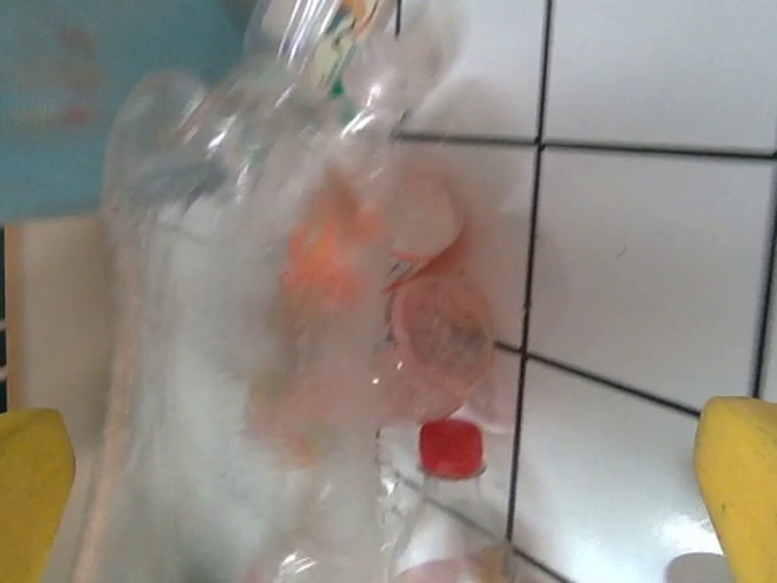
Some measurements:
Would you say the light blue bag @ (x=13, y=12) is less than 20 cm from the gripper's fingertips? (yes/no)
No

